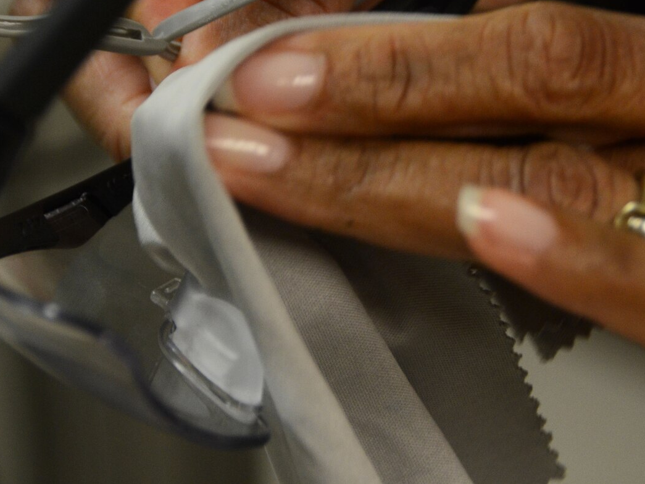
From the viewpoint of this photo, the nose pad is 19.9 centimeters away.
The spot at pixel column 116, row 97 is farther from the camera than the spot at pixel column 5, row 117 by 9.1 centimeters.
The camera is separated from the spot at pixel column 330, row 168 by 18.8 centimeters.
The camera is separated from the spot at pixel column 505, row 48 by 19.6 centimeters.
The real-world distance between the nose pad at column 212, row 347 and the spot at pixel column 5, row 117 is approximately 5.6 centimeters.
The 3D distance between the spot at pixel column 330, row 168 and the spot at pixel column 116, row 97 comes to 7.0 centimeters.
